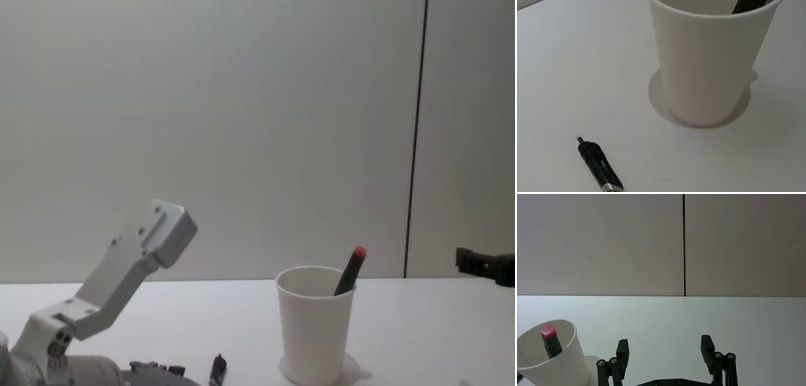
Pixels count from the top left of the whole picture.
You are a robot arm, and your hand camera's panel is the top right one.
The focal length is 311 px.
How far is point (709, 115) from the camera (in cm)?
26.0
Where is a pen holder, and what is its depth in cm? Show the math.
Position in the image: (716, 53)
Edges: (651, 9), (757, 54)
Apparent span = sqrt((757 - 651)**2 + (54 - 9)**2) = 115 px
Physical span ~ 8.0 cm
Depth = focal length * physical span / apparent span = 311 * 8.0 / 115 = 21.6 cm
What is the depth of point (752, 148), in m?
0.270
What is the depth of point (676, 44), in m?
0.205
